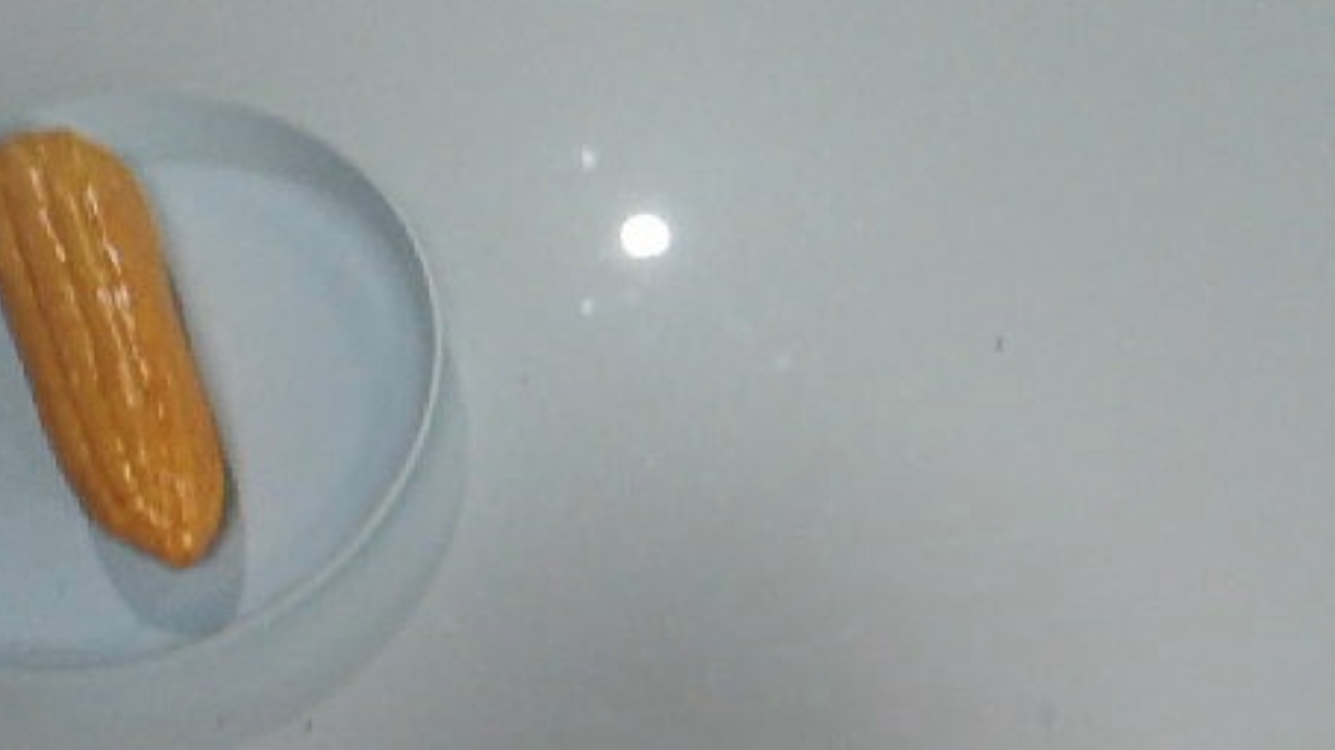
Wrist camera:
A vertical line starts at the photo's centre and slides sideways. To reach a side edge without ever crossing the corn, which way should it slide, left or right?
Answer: right
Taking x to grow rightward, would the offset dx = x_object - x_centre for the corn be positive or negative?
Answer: negative
